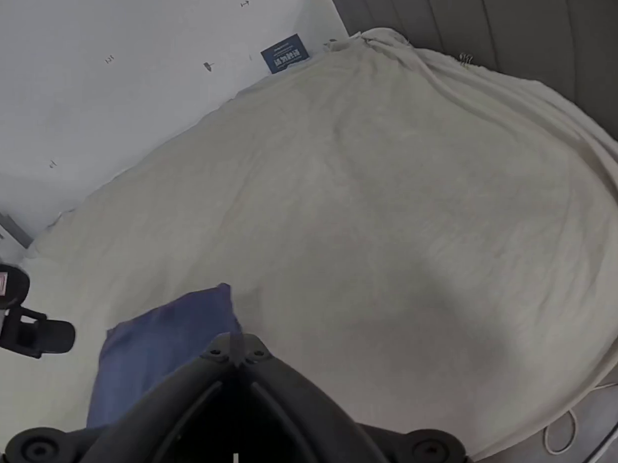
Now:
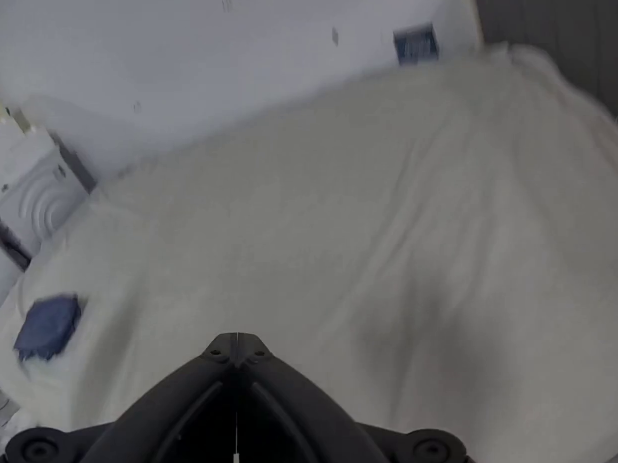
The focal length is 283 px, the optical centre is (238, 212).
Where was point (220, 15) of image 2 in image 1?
[105, 68]
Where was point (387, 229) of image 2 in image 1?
[212, 232]
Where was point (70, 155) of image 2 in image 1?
[4, 219]
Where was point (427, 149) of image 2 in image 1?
[261, 152]
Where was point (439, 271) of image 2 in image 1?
[246, 258]
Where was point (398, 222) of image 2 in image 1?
[221, 224]
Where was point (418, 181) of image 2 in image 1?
[245, 184]
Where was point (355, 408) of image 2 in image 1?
hidden
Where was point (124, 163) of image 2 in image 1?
[52, 218]
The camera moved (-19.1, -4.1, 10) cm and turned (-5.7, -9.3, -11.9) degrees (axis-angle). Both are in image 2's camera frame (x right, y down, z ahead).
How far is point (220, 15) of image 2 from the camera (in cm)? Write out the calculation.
Match in image 1: (105, 68)
Lens distortion: too large to triangulate
Depth by eye ≈ 96.2 cm
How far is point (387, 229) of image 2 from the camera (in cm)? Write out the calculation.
Match in image 1: (212, 232)
Lens distortion: too large to triangulate
Depth by eye ≈ 38.9 cm
